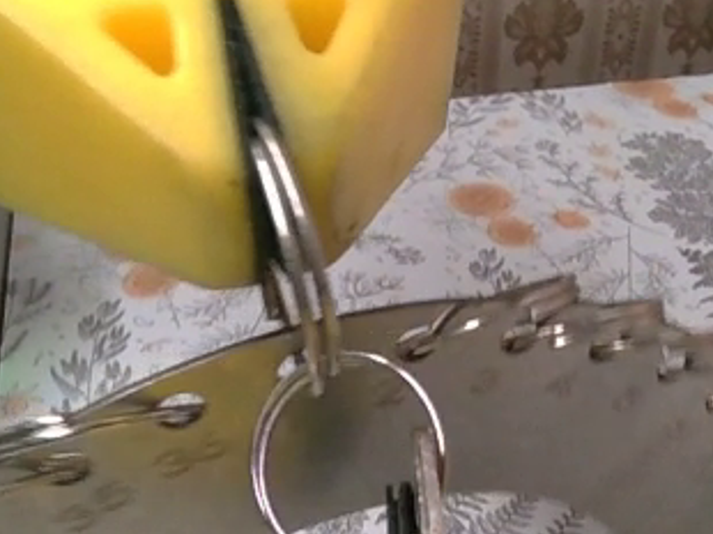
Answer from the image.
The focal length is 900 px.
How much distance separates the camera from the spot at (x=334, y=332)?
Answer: 77 mm.
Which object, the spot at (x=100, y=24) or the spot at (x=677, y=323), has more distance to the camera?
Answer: The spot at (x=677, y=323).
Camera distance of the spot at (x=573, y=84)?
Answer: 784 mm.
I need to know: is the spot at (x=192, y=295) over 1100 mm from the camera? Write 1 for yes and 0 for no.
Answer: 0
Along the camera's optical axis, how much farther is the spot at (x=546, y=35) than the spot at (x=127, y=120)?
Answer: 686 mm.
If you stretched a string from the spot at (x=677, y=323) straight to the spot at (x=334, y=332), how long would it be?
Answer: 406 mm.
